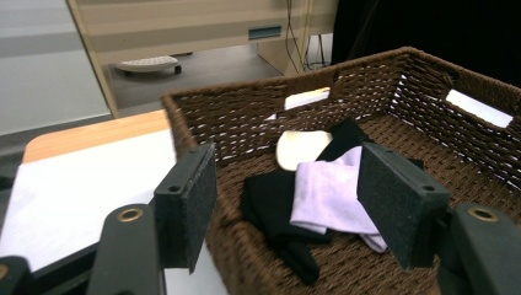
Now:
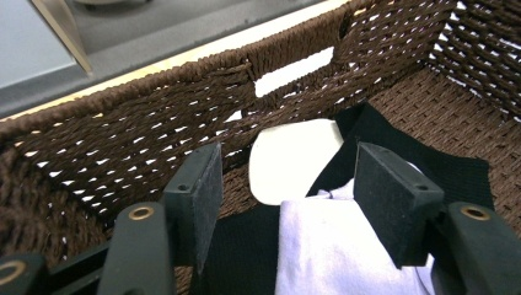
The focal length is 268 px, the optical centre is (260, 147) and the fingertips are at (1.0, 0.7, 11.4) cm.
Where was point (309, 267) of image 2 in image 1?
[314, 194]
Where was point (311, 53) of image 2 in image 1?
[317, 88]
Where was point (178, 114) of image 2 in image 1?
[244, 107]
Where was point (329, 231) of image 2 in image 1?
[326, 177]
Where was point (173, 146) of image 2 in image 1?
[237, 127]
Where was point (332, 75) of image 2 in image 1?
[328, 104]
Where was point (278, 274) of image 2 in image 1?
[294, 199]
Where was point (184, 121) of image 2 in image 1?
[246, 112]
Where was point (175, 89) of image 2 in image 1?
[248, 91]
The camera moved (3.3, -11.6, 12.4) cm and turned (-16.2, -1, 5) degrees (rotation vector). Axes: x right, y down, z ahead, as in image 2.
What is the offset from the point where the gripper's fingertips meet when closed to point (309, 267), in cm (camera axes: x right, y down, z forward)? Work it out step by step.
In image 1: (314, 194)
Lens distortion: small
Without the rotation = (314, 194) rotated by (16.2, 1, -5) degrees = (319, 113)
Shift in y = 113 - 267 = -154 px
Pixels from centre = 113 - 147 = -34 px
Depth = (focal length * move down - pixels from centre * move ahead) / shift = (268 * (-11.6) - (-34) * 12.4) / (-154) = (-3108.8 - (-421.6)) / (-154) = -2687.2 / (-154) = 17.4 cm
Right of the camera = (x - centre x) * depth / focal length = (309 - 260) * 17.4 / 268 = 3.2 cm
Down from the camera = (y - centre y) * depth / focal length = (267 - 147) * 17.4 / 268 = 7.8 cm
From the fingertips = (right, down, depth) - fingertips = (3.2, 7.8, 17.4) - (1.0, 0.7, 11.4) = (2.2, 7.1, 6.0) cm
Between the fingers? no
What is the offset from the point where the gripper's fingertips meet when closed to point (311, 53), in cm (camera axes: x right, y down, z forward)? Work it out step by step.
In image 1: (317, 88)
Lens distortion: small
Without the rotation = (317, 88) rotated by (16.2, 1, -5) degrees = (319, -5)
Shift in y = -5 - 53 = -58 px
Pixels from centre = -5 - 147 = -152 px
Depth = (focal length * move down - pixels from centre * move ahead) / shift = (268 * (-11.6) - (-152) * 12.4) / (-58) = (-3108.8 - (-1884.8)) / (-58) = -1224 / (-58) = 21.1 cm
Right of the camera = (x - centre x) * depth / focal length = (311 - 260) * 21.1 / 268 = 4.0 cm
Down from the camera = (y - centre y) * depth / focal length = (53 - 147) * 21.1 / 268 = -7.4 cm
From the fingertips = (right, down, depth) - fingertips = (4.0, -7.4, 21.1) - (1.0, 0.7, 11.4) = (3.0, -8.1, 9.7) cm
Between the fingers? no
